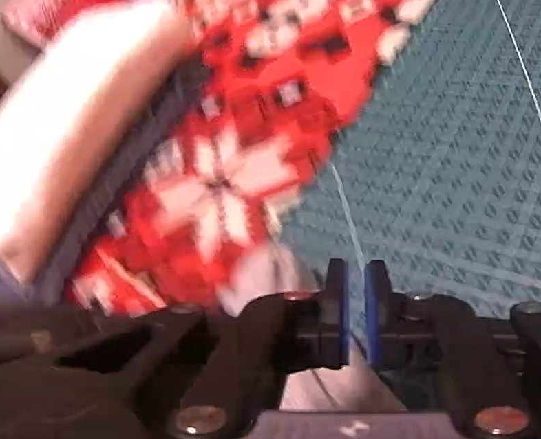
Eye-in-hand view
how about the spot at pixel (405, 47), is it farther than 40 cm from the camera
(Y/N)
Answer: N
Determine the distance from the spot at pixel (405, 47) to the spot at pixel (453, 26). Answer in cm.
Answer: I get 3.2 cm.
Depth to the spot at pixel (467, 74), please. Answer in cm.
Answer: Approximately 24.1 cm.
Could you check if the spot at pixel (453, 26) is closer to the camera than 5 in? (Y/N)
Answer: N
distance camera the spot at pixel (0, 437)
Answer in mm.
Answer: That's 51 mm.
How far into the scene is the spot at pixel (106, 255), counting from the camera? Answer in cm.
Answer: I'd say 31.7 cm.
